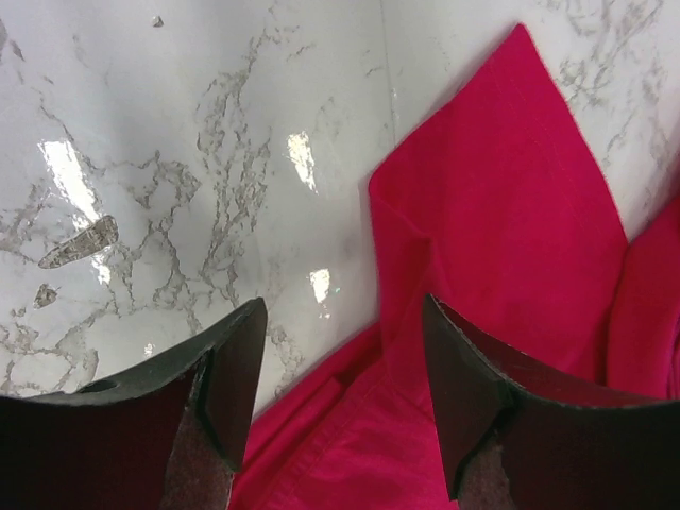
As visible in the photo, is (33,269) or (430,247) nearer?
(33,269)

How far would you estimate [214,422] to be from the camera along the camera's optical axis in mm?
91

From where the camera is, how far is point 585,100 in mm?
182

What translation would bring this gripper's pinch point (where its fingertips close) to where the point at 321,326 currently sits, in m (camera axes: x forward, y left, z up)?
(0.026, 0.009, -0.011)

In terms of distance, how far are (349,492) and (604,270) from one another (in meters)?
0.165

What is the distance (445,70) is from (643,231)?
157 millimetres

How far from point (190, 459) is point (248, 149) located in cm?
9.6

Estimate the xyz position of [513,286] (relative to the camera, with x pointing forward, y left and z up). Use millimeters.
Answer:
(194, -78, -14)

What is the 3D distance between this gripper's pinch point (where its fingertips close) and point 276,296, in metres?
0.029

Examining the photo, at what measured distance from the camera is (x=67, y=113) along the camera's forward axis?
0.387 ft

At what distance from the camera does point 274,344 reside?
6.68 inches

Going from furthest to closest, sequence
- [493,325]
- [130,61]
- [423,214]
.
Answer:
1. [493,325]
2. [423,214]
3. [130,61]

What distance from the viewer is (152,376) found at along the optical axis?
80mm

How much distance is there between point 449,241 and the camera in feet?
0.571

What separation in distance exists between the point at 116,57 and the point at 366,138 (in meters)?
0.082

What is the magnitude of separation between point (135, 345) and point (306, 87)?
109mm

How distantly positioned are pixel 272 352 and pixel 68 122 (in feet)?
0.348

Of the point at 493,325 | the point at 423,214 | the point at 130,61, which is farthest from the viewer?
the point at 493,325

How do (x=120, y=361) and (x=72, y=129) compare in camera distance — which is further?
(x=120, y=361)

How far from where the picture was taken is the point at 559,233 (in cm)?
19.6

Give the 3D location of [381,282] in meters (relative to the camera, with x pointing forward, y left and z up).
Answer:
(0.172, -0.015, -0.011)

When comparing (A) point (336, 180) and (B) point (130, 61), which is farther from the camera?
(A) point (336, 180)

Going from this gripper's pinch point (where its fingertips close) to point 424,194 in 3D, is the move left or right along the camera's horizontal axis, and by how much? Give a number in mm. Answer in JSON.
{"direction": "right", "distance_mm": 33}

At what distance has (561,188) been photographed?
19.0 cm

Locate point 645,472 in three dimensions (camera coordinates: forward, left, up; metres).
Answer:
(0.043, -0.031, -0.022)

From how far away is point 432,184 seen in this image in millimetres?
165

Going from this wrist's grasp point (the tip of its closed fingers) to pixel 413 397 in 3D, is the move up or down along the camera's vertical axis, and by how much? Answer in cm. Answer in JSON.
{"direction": "down", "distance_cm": 3.7}
